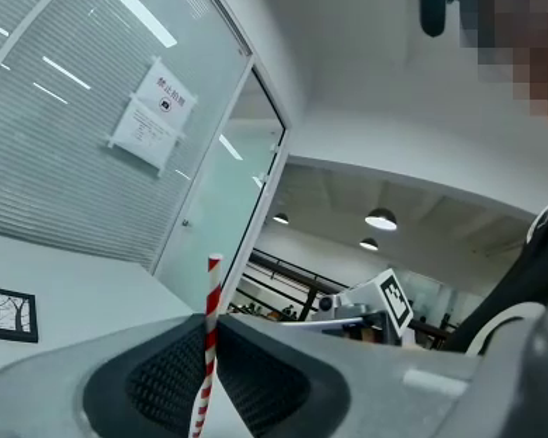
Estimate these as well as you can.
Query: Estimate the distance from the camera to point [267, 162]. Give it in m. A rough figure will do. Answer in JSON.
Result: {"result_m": 2.2}
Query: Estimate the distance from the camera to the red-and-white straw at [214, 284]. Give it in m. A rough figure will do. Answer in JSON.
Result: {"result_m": 0.1}
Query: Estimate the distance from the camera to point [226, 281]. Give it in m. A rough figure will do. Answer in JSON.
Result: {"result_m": 2.0}
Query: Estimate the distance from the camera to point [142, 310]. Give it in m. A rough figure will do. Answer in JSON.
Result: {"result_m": 0.5}
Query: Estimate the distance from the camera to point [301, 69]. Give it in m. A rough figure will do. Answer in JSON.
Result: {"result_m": 2.2}
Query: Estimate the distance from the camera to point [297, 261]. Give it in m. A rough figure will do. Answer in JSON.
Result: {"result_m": 6.8}
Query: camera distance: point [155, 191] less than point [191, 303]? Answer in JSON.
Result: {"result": true}
